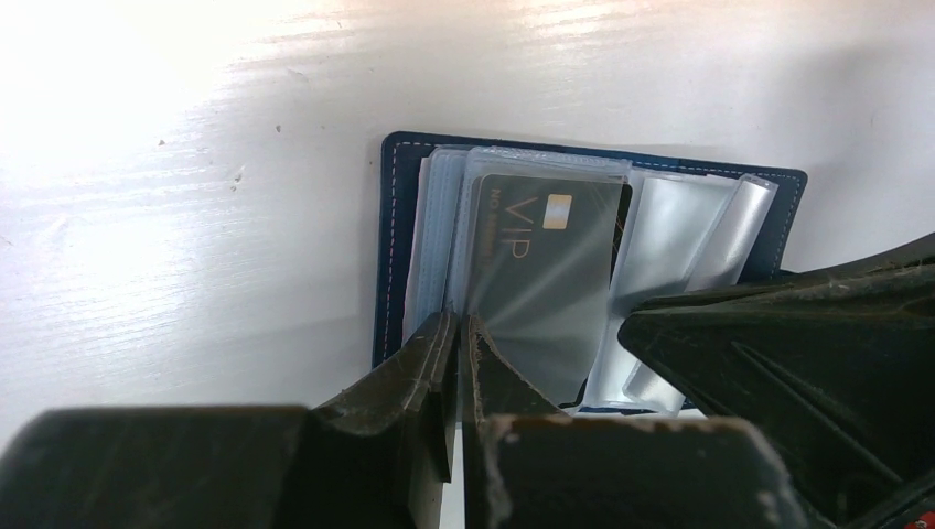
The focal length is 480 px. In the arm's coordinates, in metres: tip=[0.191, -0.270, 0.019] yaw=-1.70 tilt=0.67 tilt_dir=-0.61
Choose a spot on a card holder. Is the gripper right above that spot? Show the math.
Card holder: at (407, 148)
Spot straight below the gripper: (448, 310)
Offset right in the image ≈ -0.013 m
Offset up in the image ≈ 0.053 m
Image right, in the arm's axes = (cos(yaw), sin(yaw)) = (cos(-1.70), sin(-1.70)) = (-0.129, -0.992)
Image up, in the arm's axes = (-sin(yaw), cos(yaw)) = (0.992, -0.129)
Move = offset right × image right + offset up × image up = -0.013 × (-0.129, -0.992) + 0.053 × (0.992, -0.129) = (0.054, 0.006) m
Goal = tip + move = (0.191, -0.270) + (0.054, 0.006) = (0.245, -0.264) m
Distance to move = √(0.054² + 0.006²) = 0.054 m
Lined up (within 0.02 m)? 0.054 ≥ 0.02, so no
